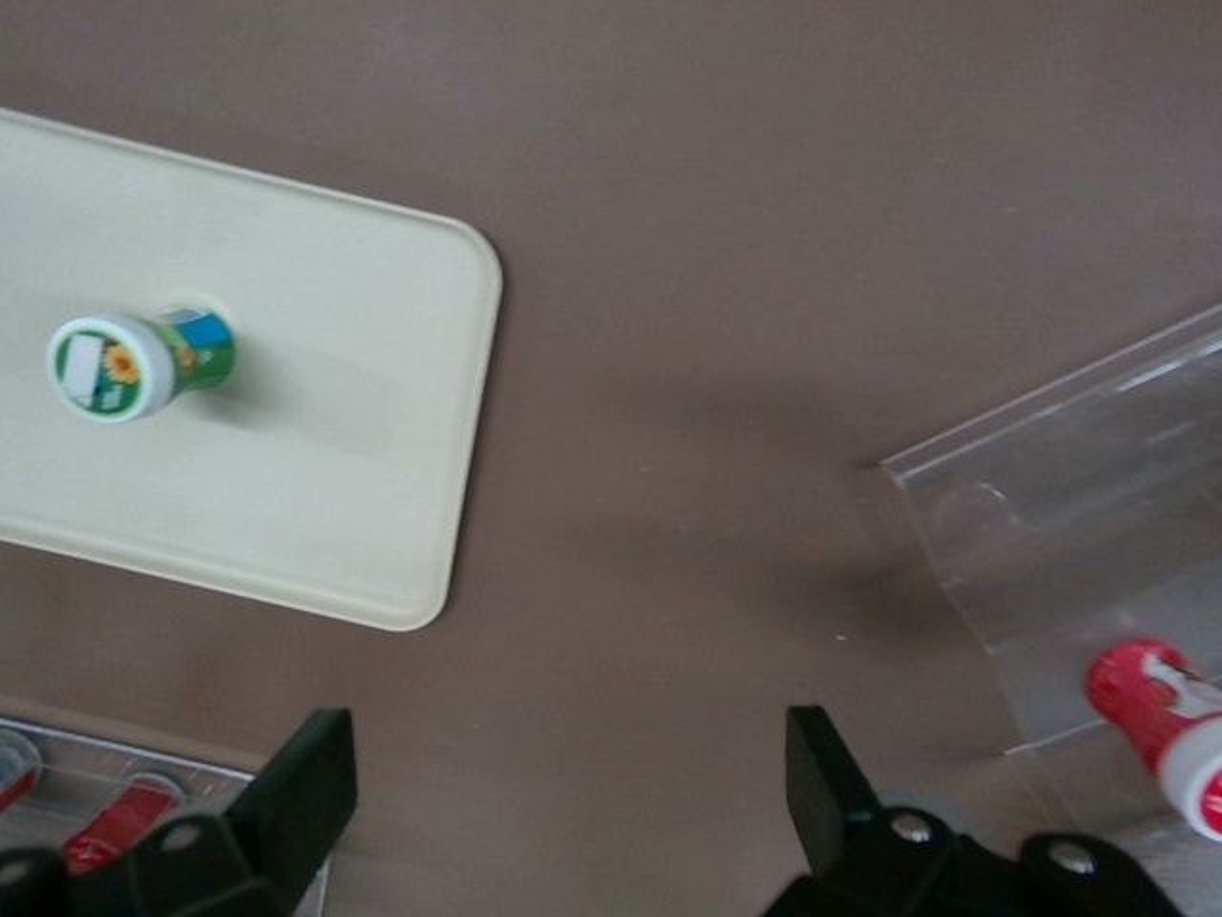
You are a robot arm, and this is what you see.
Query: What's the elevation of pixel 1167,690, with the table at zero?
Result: 0.128 m
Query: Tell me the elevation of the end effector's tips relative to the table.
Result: 0.303 m
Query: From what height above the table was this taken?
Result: 0.433 m
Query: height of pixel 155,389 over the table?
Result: 0.079 m
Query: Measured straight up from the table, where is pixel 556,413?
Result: 0.000 m
